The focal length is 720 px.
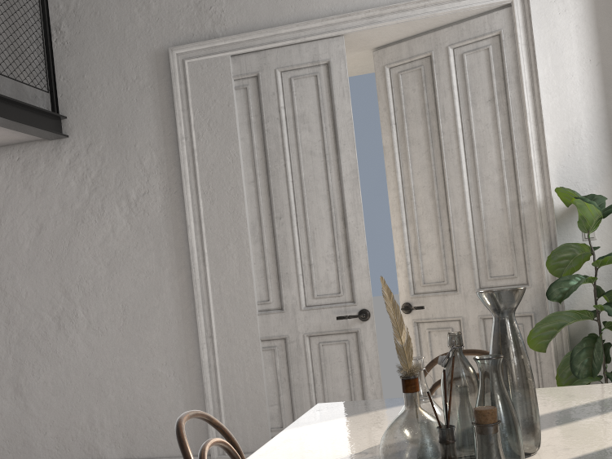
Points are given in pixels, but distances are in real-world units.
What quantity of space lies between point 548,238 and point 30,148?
3.66m

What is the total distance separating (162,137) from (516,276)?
8.39ft

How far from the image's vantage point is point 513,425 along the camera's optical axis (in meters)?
1.43

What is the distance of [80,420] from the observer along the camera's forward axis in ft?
16.9

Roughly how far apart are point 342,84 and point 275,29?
1.89 feet

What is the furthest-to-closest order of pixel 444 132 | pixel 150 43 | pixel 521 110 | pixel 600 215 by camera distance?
pixel 150 43
pixel 444 132
pixel 521 110
pixel 600 215

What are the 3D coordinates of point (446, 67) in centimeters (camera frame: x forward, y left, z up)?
(479, -92, 106)

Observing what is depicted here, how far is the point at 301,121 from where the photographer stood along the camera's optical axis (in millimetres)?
4858

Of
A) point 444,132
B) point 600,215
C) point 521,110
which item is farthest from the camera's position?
point 444,132

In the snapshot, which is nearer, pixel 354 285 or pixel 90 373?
pixel 354 285

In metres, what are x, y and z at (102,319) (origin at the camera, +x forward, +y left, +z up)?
(5.13, 1.44, -0.63)

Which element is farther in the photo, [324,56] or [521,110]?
[324,56]

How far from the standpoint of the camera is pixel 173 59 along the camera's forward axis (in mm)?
5040

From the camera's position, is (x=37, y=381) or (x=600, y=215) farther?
(x=37, y=381)

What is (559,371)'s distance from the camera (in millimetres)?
4157

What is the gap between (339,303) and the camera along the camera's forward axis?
4.73 meters

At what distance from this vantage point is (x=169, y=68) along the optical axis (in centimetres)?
508

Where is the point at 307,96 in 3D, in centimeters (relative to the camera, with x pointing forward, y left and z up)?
(485, -1, 88)

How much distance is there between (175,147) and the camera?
5.04m

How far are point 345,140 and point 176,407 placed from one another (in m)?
2.15

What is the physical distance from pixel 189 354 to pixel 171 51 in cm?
207

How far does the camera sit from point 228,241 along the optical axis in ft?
16.1

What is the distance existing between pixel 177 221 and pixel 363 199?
41.5 metres
